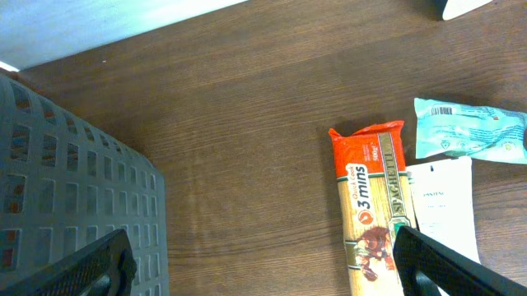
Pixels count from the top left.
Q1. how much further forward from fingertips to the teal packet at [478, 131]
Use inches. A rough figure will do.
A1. 9 inches

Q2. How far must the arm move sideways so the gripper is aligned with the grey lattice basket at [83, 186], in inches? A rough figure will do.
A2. 6 inches to the left

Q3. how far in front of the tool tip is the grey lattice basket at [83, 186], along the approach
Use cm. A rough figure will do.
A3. 12 centimeters

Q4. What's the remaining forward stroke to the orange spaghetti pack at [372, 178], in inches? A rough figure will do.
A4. 8 inches

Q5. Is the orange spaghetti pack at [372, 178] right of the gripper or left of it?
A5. right

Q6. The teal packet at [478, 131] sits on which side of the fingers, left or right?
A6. right

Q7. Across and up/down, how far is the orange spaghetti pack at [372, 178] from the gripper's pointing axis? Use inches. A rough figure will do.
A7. 5 inches to the right / 4 inches down

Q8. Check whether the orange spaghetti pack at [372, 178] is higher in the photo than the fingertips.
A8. yes

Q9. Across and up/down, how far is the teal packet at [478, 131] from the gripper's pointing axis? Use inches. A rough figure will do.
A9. 10 inches to the right / 2 inches down

